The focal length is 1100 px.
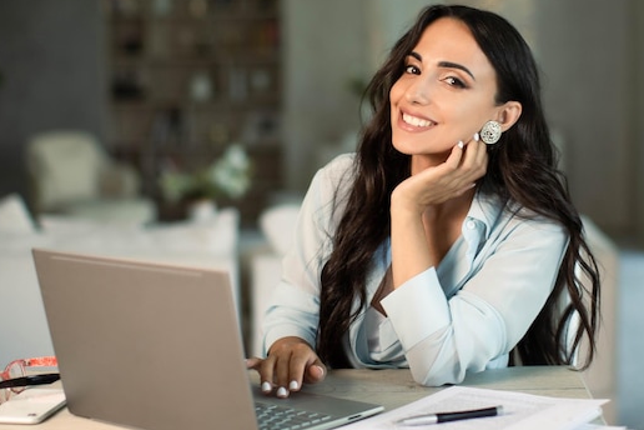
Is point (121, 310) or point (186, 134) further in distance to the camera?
point (186, 134)

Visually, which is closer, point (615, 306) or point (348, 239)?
point (348, 239)

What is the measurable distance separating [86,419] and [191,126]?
356 inches

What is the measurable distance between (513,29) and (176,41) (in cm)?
882

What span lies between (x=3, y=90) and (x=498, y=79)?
851 cm

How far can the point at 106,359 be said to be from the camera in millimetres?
1255

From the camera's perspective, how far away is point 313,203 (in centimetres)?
192

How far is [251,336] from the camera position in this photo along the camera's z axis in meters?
3.90

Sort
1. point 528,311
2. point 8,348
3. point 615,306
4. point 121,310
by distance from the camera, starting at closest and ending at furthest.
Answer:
point 121,310, point 528,311, point 8,348, point 615,306

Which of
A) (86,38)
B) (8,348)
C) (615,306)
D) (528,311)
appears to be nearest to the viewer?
(528,311)

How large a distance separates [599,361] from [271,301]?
2.14 m

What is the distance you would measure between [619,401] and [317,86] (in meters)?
6.29

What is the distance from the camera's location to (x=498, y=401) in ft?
4.32

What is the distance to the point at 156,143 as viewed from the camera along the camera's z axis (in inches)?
403

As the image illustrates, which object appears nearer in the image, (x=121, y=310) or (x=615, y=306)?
(x=121, y=310)

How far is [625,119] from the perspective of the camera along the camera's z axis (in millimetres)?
9720

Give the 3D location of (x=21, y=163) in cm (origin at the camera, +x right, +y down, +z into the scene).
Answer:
(-266, -46, 975)

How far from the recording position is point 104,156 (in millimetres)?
9218

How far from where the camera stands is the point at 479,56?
67.9 inches

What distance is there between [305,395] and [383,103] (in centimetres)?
66

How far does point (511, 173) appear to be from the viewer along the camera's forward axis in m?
1.79

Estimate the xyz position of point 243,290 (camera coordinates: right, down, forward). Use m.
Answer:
(-0.32, 0.31, 4.45)

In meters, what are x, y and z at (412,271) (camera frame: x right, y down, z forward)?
(0.13, 0.08, 1.58)
